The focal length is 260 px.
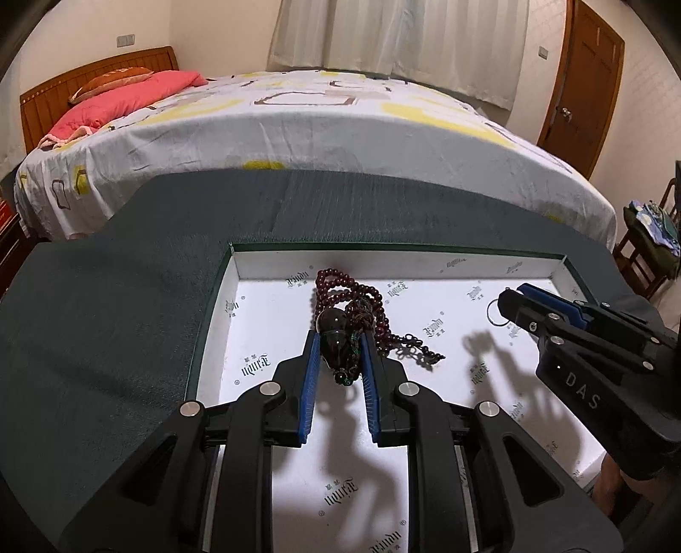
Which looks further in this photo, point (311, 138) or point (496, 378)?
point (311, 138)

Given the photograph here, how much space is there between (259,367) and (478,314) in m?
0.17

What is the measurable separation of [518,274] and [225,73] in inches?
81.18

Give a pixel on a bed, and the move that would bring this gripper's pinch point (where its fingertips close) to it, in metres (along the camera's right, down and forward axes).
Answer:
[318,126], offset (-0.035, -0.268, 0.236)

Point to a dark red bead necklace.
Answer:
(362, 297)

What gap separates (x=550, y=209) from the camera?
1.275 feet

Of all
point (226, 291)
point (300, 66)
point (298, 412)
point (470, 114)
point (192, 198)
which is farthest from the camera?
point (300, 66)

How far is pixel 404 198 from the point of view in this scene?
33.6cm

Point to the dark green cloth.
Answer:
(105, 318)

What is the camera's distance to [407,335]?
16.9cm

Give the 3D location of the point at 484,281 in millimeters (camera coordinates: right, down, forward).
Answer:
(132, 6, 216)

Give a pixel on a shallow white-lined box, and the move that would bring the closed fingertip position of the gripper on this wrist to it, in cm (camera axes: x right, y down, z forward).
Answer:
(264, 259), offset (-5.5, -4.6, 5.3)

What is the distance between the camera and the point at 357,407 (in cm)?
13.8

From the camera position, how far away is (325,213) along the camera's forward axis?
0.30 meters

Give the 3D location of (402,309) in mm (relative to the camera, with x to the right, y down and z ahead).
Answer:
(46, 26, 189)

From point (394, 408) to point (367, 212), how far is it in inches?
10.20

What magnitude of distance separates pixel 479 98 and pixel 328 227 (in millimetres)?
1770

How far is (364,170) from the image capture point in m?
0.39

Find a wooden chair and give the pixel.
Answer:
(650,251)

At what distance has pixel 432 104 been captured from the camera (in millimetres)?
610

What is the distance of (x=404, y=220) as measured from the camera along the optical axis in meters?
0.30

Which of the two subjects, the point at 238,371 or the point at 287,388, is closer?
the point at 287,388

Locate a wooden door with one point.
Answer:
(588, 85)
